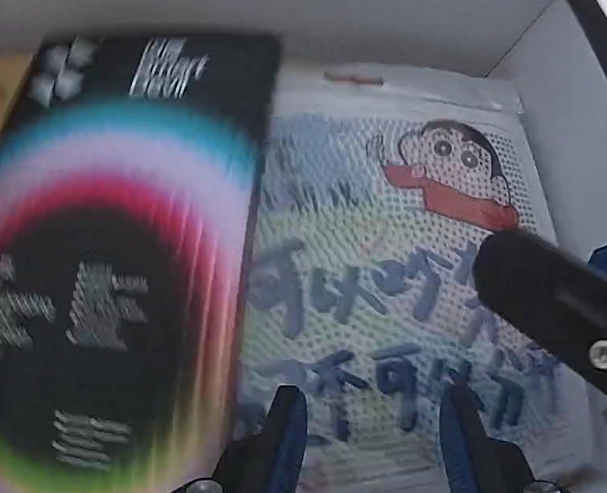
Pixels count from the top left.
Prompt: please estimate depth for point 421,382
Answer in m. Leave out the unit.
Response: 0.174

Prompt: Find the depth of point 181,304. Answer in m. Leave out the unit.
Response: 0.162

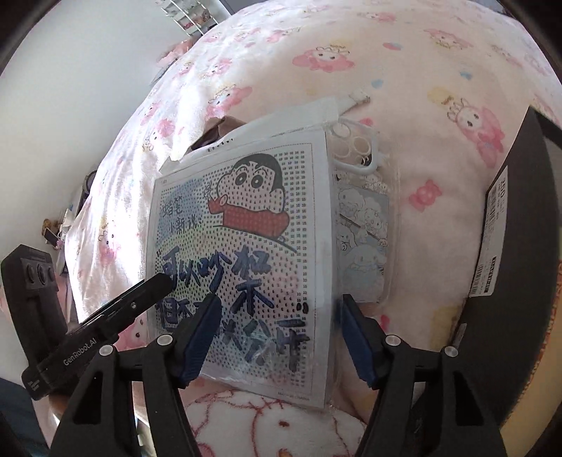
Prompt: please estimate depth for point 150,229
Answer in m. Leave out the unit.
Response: 0.178

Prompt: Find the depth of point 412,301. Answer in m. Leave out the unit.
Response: 0.133

